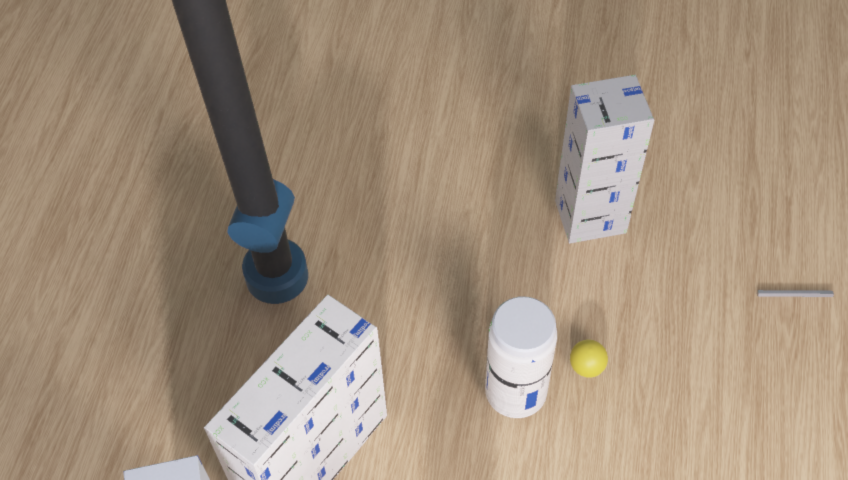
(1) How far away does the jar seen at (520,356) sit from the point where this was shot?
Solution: Somewhere near 102.2 cm.
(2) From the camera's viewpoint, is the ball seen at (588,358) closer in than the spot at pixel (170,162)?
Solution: yes
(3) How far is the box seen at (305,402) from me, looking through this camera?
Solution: Estimated at 94.1 cm.
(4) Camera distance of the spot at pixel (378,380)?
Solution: It's about 106.0 cm away.
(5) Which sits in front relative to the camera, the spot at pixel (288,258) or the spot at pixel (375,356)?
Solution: It looks like the spot at pixel (375,356) is nearer.
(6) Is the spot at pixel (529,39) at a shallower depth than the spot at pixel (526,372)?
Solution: no
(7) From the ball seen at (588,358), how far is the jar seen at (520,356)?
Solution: It's about 13.7 cm.
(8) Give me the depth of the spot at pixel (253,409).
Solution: That's 93.8 cm.
